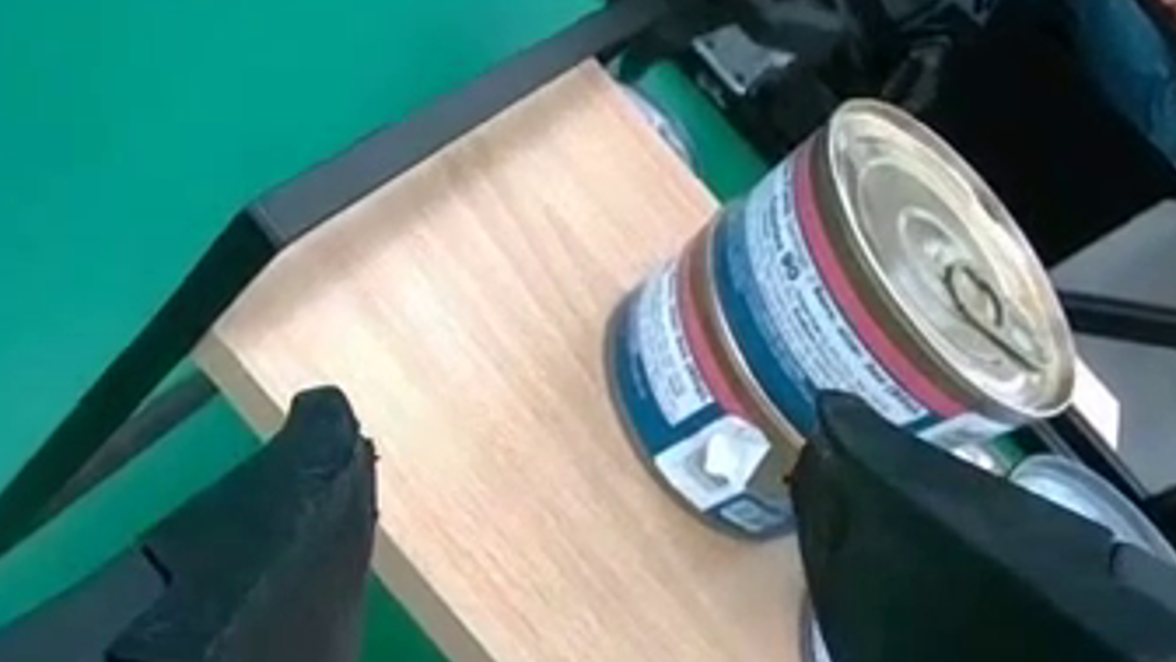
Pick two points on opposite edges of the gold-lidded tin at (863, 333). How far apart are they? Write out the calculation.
Real size ≈ 11.2 cm
Edges: (680, 495), (1001, 213)
Apparent size = √((1001 - 680)² + (495 - 213)²) = 427 px
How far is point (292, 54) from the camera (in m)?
0.545
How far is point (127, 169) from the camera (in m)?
0.450
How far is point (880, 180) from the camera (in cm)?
27.3
